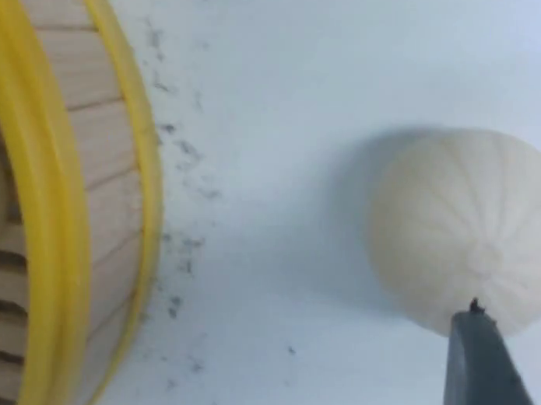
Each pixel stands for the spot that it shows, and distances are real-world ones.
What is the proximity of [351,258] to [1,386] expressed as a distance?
10.5 cm

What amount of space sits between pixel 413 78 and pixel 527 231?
0.054 m

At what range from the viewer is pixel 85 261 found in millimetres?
155

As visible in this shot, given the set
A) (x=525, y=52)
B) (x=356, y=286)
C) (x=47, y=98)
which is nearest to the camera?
(x=47, y=98)

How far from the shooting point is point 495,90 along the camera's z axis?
18.6cm

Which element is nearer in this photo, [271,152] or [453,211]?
[453,211]

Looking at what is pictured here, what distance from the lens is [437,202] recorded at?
16.4 cm

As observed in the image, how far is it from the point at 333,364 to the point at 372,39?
9.6cm

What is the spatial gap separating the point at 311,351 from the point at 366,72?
8.4 centimetres

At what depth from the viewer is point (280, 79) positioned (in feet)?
0.639

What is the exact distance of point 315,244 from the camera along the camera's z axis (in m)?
0.204

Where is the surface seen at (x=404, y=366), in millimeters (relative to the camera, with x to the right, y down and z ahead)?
(39, 48, 208)

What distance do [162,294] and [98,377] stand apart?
37mm

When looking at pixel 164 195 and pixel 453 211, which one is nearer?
pixel 453 211

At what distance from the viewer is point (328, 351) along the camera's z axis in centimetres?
21.1

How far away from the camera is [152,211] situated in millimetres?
195

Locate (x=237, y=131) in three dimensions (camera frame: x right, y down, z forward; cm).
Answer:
(-1.0, -2.0, 20.0)

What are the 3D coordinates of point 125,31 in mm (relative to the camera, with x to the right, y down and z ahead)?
(-41, -48, 199)

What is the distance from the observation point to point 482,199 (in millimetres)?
160

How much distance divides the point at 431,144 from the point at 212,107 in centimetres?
6.5

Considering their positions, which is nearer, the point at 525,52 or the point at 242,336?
the point at 525,52

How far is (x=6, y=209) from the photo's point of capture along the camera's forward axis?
0.177 metres

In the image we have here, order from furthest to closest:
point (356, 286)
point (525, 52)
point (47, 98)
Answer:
1. point (356, 286)
2. point (525, 52)
3. point (47, 98)
